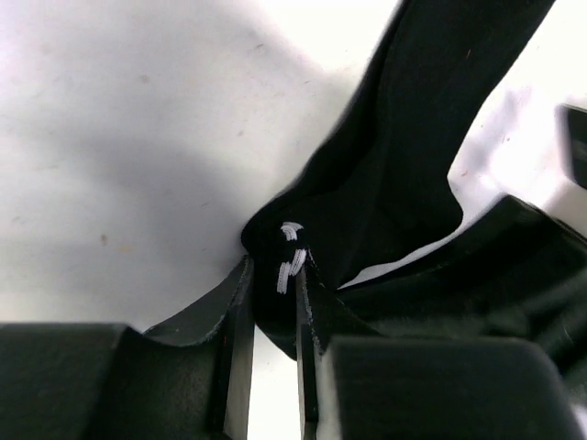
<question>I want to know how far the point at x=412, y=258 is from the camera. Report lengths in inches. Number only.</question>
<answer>7.9</answer>
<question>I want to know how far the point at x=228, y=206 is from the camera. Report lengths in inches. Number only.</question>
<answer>5.3</answer>
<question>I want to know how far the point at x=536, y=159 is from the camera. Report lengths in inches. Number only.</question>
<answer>10.7</answer>
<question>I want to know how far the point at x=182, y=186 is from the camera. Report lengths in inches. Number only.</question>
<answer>4.7</answer>
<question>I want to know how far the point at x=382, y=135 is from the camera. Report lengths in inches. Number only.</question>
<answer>6.1</answer>
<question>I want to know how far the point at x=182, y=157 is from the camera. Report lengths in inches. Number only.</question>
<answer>4.5</answer>
